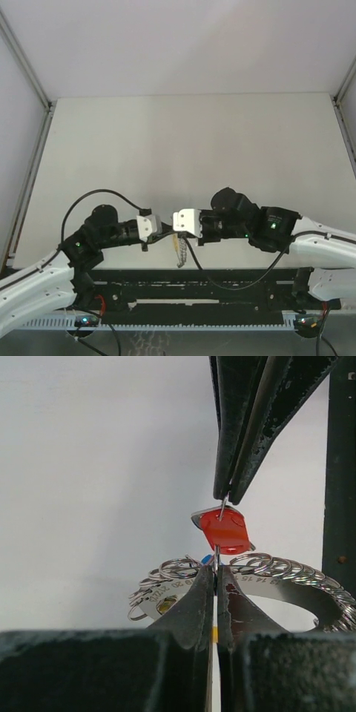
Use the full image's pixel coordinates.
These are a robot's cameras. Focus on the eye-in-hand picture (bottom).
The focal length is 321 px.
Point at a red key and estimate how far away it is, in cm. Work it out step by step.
Location: (225, 532)
Edges: (215, 508), (227, 554)
Apparent size = sqrt((227 - 215)^2 + (554 - 508)^2) = 48 px
Real size: about 2.4 cm
Depth = focal length * real size / apparent size = 321 * 2.4 / 48 = 16.1 cm
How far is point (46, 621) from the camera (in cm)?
32.0
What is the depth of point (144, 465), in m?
0.402
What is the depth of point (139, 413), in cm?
45.4
